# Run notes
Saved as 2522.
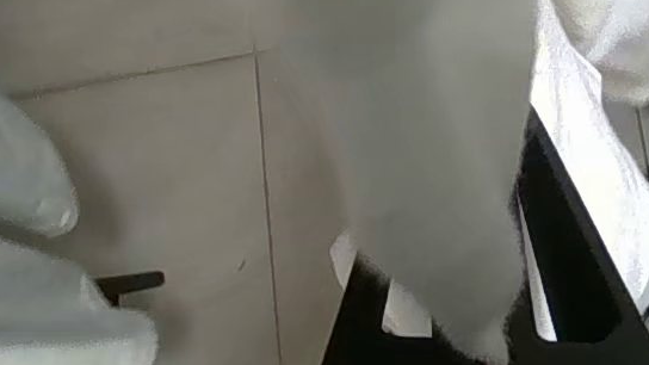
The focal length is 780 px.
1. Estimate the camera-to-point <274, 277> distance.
about 1.3 metres
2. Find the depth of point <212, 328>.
about 1.3 metres
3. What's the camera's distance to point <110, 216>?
about 1.4 metres
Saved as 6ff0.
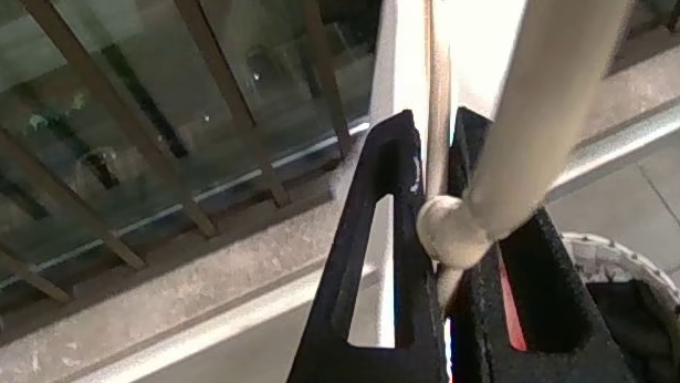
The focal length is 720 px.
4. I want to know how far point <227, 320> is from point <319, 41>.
about 0.6 metres
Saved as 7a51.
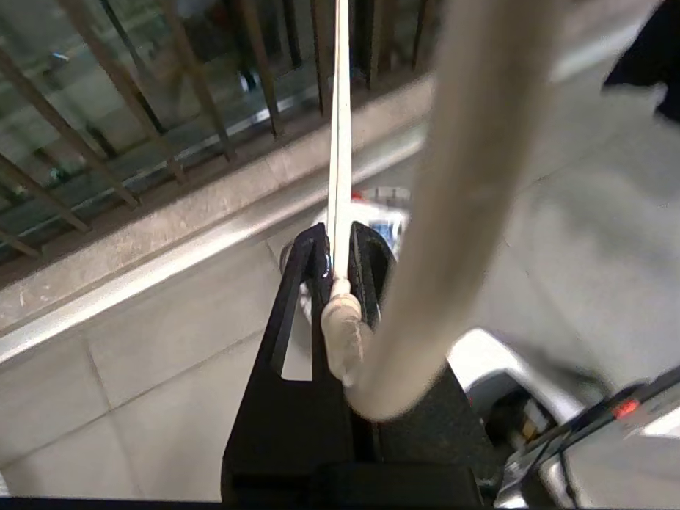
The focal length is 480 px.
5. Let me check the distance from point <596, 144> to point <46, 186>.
about 1.5 metres
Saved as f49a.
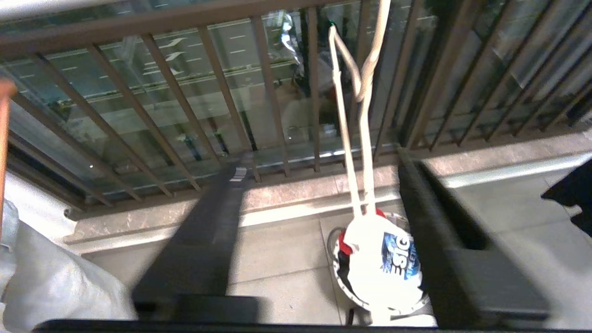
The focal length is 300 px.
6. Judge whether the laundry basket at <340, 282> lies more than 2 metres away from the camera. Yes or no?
no
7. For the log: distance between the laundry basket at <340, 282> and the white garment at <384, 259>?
about 0.2 metres
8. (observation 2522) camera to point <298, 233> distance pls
about 1.3 metres
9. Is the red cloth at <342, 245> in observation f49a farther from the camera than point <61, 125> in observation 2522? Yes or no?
no
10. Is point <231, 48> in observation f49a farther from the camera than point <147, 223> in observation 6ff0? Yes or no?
no
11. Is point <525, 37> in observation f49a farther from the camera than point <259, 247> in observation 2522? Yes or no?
no
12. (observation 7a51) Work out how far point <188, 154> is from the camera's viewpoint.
about 1.1 metres
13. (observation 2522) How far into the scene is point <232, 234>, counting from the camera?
about 1.3 metres
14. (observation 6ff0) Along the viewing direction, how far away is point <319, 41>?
about 1.0 metres
